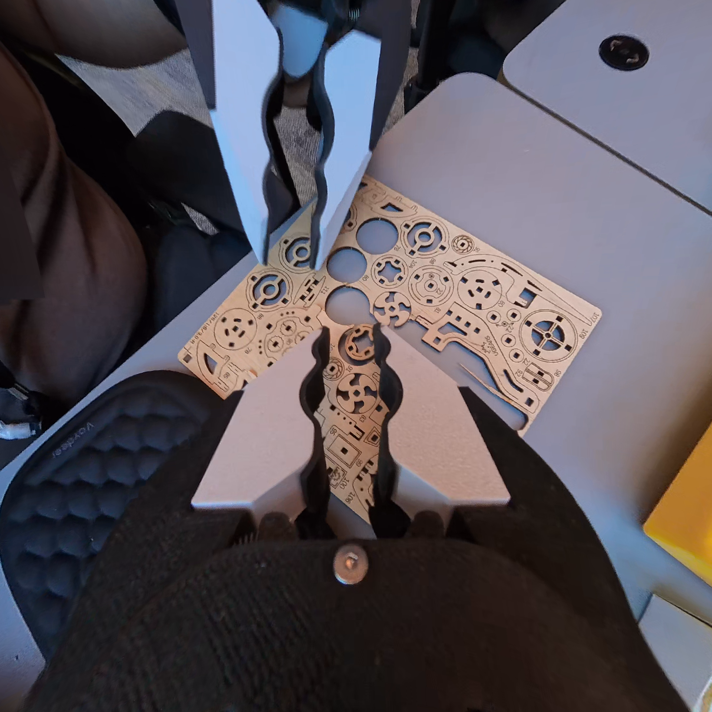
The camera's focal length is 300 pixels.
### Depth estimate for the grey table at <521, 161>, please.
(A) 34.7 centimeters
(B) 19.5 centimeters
B

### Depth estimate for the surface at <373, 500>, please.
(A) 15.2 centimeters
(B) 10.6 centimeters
A

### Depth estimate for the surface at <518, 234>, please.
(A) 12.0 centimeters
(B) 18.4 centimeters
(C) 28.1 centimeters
B

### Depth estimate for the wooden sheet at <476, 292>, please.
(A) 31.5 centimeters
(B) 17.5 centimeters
B

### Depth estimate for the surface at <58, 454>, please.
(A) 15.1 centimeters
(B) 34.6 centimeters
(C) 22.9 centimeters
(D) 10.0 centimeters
A

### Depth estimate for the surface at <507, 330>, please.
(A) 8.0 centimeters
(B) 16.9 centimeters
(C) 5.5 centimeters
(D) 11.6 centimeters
B

